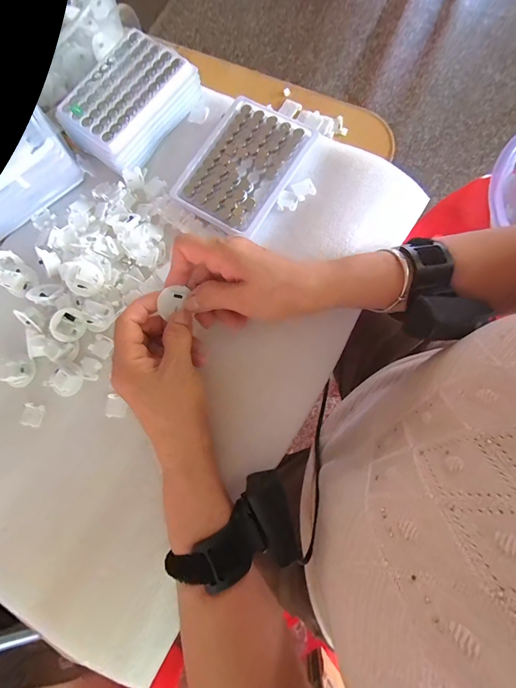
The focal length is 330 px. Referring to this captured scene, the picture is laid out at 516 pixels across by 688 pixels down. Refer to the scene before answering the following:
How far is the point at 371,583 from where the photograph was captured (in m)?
0.17

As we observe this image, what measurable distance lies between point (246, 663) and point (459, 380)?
241 millimetres

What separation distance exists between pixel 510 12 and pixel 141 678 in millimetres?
1993

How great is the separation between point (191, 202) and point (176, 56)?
15.5 cm

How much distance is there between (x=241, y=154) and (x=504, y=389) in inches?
11.73

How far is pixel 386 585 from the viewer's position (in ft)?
0.52

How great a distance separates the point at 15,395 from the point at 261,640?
0.32 meters

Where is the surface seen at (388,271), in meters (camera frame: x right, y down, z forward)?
(0.105, -0.059, 0.264)

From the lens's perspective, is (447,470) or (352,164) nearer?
(447,470)

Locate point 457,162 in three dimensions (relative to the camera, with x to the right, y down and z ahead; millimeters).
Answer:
(666, -607, 1094)

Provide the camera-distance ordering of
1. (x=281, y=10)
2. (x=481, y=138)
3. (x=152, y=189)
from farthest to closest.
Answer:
(x=281, y=10) > (x=481, y=138) > (x=152, y=189)

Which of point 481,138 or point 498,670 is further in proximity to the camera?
point 481,138

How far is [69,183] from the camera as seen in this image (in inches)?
13.72

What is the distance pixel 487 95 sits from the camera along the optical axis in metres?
1.14

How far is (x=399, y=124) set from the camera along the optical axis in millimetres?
1146

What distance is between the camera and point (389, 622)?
0.15 m

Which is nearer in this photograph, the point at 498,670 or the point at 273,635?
the point at 498,670

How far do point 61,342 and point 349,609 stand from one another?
31.0 cm

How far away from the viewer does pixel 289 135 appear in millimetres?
322

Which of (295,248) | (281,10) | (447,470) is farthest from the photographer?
(281,10)

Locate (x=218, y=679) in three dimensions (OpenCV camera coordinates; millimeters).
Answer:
(-26, 226, 220)

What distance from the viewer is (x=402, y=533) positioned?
169mm

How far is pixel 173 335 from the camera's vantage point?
257 millimetres
